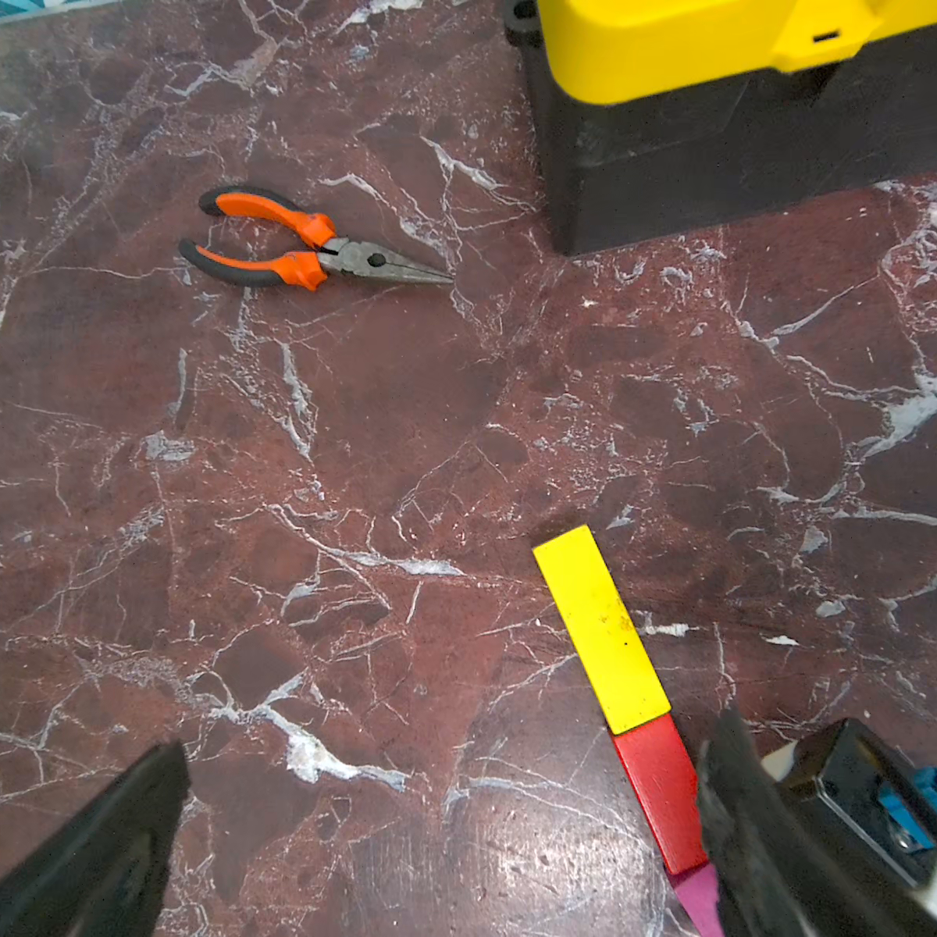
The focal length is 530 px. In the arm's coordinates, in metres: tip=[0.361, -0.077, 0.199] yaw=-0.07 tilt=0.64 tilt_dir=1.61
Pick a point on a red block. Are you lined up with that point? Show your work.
Red block: at (650, 749)
Going straight down, the gripper lands at: (468, 629)
Offset right in the picture ≈ 0.085 m
Offset up in the picture ≈ -0.049 m
Picture right, in the arm's axes = (cos(yaw), sin(yaw)) = (cos(-0.07), sin(-0.07)) = (0.998, -0.070)
Picture up, in the arm's axes = (-sin(yaw), cos(yaw)) = (0.070, 0.998)
Move = offset right × picture right + offset up × picture up = 0.085 × (0.998, -0.070) + (-0.049) × (0.070, 0.998) = (0.081, -0.055) m
New position = tip + move = (0.361, -0.077) + (0.081, -0.055) = (0.442, -0.132) m
Length of the move = √(0.081² + (-0.055)²) = 0.098 m
Lined up (within 0.02 m)? 0.098 ≥ 0.02, so no
